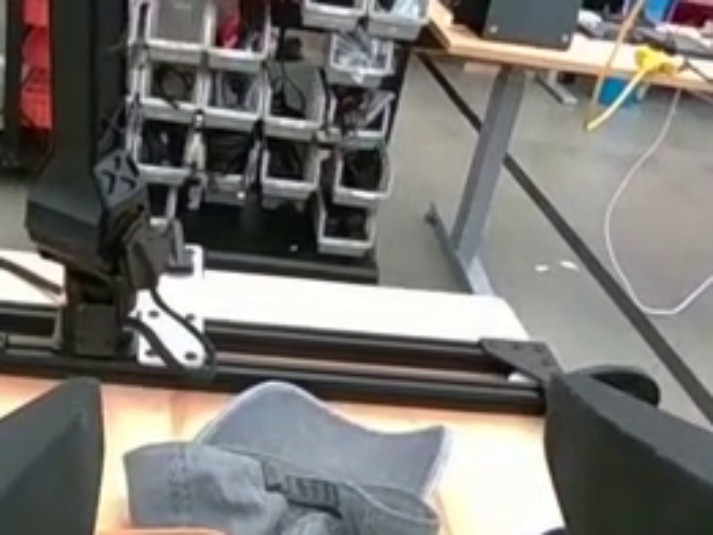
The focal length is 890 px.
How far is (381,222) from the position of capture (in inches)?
117.44

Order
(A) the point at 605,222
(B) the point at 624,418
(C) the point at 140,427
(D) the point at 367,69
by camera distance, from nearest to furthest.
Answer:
1. (B) the point at 624,418
2. (C) the point at 140,427
3. (D) the point at 367,69
4. (A) the point at 605,222

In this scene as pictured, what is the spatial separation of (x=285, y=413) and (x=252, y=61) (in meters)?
1.698

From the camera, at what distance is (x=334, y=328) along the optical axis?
75.0 cm

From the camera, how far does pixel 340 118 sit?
230.2 cm

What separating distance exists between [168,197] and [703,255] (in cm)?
196.8

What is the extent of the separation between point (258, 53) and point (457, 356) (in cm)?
159.8

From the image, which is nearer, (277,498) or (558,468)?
(558,468)

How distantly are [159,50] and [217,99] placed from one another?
209 millimetres

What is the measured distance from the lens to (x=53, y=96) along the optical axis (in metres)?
0.533

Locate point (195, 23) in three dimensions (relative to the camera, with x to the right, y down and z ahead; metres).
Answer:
(-0.406, -0.609, 2.153)

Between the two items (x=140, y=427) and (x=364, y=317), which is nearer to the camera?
(x=140, y=427)

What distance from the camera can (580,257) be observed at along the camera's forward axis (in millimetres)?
3102

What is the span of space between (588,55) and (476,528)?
1.855m

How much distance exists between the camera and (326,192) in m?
2.393

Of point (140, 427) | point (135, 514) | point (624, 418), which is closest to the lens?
point (624, 418)

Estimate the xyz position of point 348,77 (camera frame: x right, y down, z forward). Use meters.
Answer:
(-0.029, -0.475, 2.218)

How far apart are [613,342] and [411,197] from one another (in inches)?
35.80

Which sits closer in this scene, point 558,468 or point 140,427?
point 558,468

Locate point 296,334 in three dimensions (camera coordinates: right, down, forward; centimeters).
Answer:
(-5.2, 5.5, 72.5)

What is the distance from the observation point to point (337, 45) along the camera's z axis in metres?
2.186

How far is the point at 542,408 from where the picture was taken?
72.4 centimetres

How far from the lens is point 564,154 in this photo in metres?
3.978
